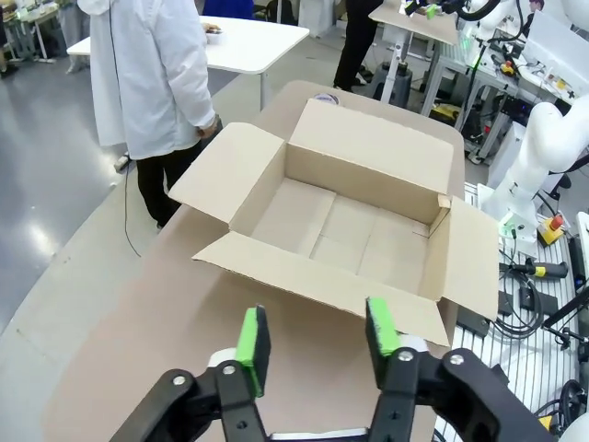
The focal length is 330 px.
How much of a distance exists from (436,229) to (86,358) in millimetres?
701

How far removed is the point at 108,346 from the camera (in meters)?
0.48

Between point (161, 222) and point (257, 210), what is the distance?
1.20 metres

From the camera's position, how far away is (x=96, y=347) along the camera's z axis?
1.553 ft

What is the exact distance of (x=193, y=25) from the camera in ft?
2.57

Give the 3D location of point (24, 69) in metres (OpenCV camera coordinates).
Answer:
(-3.609, -2.087, 3.058)

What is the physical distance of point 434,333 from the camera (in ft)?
1.28

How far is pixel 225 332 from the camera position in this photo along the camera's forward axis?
0.52 metres

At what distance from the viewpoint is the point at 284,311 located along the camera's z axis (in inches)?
21.82

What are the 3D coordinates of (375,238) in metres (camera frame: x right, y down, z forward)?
(0.167, 0.029, 0.662)

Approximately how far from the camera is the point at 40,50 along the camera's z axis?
308.0 cm

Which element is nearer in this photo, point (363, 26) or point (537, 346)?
point (537, 346)

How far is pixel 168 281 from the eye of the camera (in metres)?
0.57

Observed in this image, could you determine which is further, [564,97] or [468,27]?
[468,27]

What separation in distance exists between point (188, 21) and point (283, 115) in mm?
388

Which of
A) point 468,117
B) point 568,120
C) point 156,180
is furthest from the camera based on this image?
point 468,117

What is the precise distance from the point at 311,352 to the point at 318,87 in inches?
32.87

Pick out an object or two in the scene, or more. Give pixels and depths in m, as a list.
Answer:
- carton (340, 222): 0.683 m
